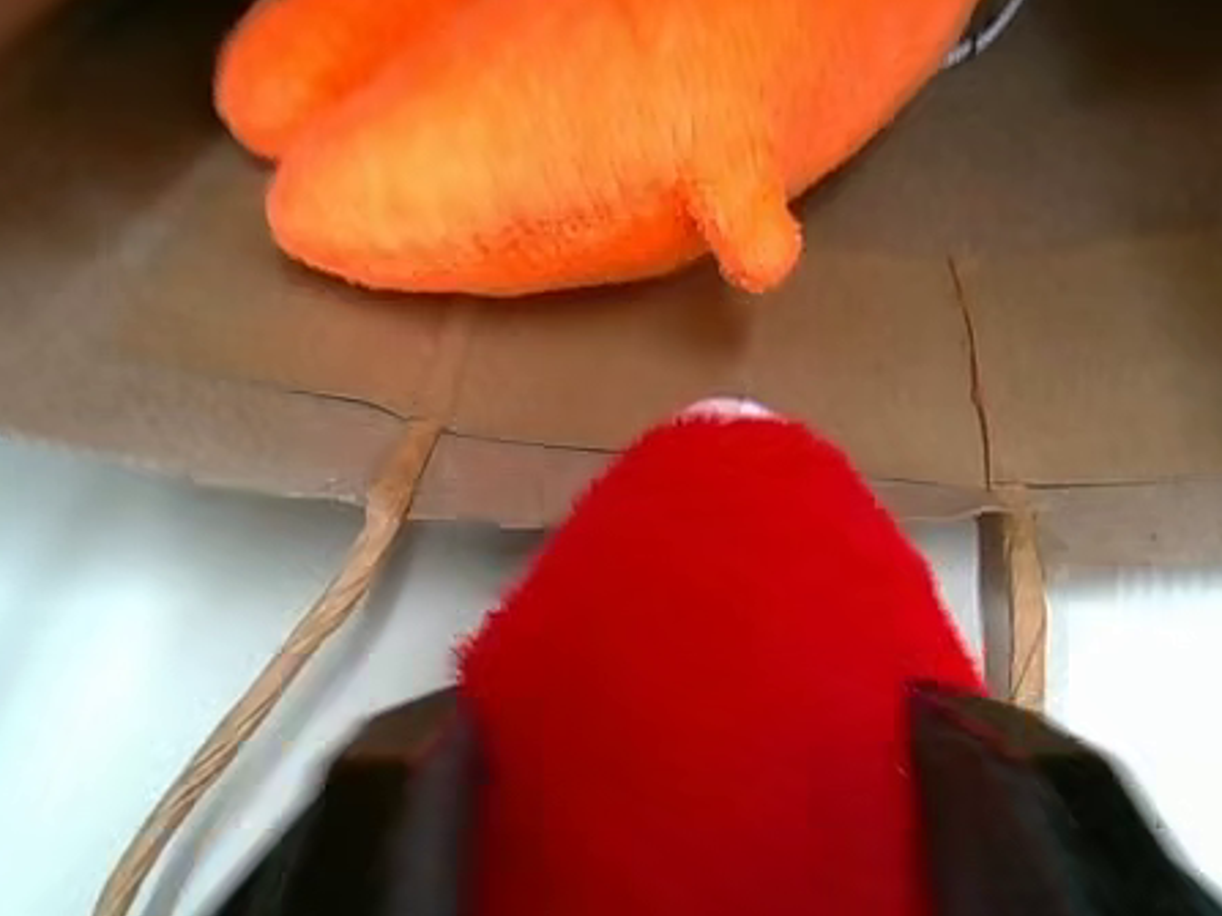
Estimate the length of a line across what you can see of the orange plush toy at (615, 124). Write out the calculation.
True size ≈ 9.0 cm
Opposite edges: (231, 124), (884, 124)
Apparent size = 884 - 231 = 653 px
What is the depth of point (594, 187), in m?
0.13
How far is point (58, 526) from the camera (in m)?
0.17
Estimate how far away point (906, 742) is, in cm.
9.5
